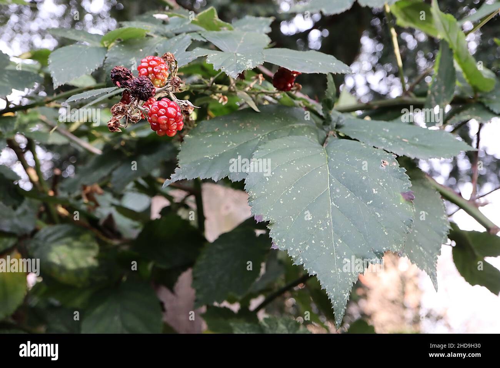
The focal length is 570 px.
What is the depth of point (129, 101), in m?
0.24
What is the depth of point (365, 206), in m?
0.23
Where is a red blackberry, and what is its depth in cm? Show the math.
Pixel: (165, 117)
Endpoints: (155, 101), (175, 134)
Size in pixels = √((175 − 155)² + (134 − 101)²) = 39 px
Actual size ≈ 1.6 cm
Distance from the camera = focal length × actual size ÷ size in pixels = 570 × 1.6 ÷ 39 = 23.4 cm
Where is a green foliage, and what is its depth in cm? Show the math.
Pixel: (332, 206)
Endpoints: (261, 145), (383, 251)
Size in pixels = √((383 − 261)² + (251 − 145)²) = 162 px
Actual size ≈ 6.6 cm
Distance from the camera = focal length × actual size ÷ size in pixels = 570 × 6.6 ÷ 162 = 23.2 cm
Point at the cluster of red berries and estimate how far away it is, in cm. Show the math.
Pixel: (146, 91)
Endpoints: (137, 66), (174, 134)
Size in pixels = √((174 − 137)² + (134 − 66)²) = 77 px
Actual size ≈ 3.3 cm
Distance from the camera = focal length × actual size ÷ size in pixels = 570 × 3.3 ÷ 77 = 24.4 cm
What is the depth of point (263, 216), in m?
0.23
